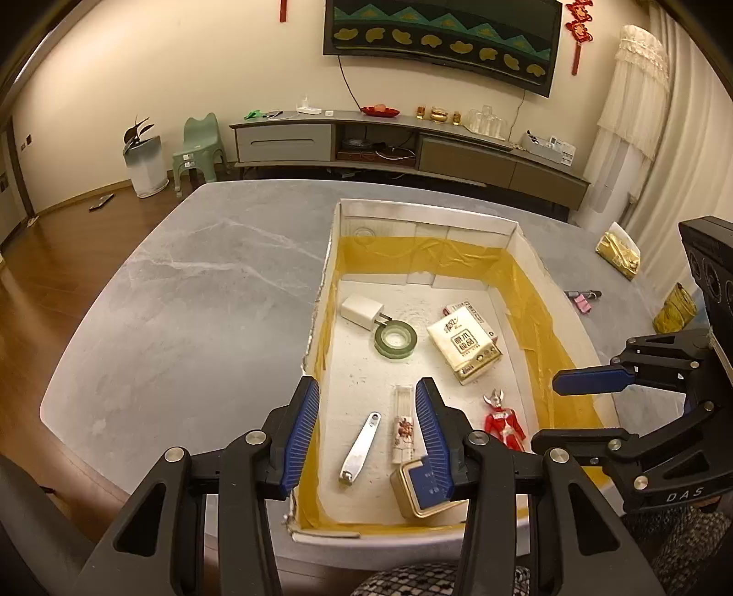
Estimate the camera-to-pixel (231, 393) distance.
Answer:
10 inches
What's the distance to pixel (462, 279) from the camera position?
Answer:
15 inches
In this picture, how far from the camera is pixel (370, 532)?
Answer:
4 inches
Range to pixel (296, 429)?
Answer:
3 inches
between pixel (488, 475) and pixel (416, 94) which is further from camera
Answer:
pixel (416, 94)
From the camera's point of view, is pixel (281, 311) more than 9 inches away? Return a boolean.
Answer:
true
